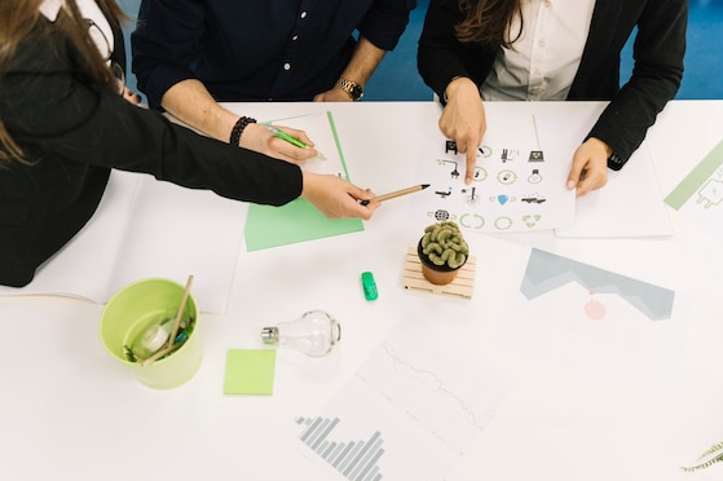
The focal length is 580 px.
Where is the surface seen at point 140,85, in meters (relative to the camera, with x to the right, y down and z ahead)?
(-0.47, -0.33, 1.25)

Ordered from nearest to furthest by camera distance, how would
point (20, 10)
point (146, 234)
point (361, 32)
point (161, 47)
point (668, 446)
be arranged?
1. point (20, 10)
2. point (668, 446)
3. point (146, 234)
4. point (161, 47)
5. point (361, 32)

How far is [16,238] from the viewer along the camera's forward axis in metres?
0.89

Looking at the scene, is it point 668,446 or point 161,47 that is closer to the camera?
point 668,446

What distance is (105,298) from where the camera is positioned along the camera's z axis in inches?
36.2

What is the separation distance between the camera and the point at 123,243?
0.99 meters

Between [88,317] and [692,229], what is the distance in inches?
40.5

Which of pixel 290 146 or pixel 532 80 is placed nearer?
pixel 290 146

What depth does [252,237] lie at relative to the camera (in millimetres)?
1008

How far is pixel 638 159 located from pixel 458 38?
45 centimetres

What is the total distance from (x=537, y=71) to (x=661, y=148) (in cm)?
32

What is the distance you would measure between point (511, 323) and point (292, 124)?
0.57 m

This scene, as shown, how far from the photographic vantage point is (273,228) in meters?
1.02

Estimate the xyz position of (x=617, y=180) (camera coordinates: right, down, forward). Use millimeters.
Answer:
(481, -113, 1091)

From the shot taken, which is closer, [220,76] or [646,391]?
[646,391]

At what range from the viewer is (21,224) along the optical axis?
0.89m

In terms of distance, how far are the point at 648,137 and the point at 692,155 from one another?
0.28ft

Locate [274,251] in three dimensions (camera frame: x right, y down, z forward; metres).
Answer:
(-0.15, 0.02, 0.99)

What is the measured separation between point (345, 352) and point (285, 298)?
137 mm

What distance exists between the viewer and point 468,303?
0.94 metres

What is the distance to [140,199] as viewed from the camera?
3.42ft

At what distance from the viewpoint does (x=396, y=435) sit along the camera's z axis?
823 mm

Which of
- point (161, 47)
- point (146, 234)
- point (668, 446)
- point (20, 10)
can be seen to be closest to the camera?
point (20, 10)
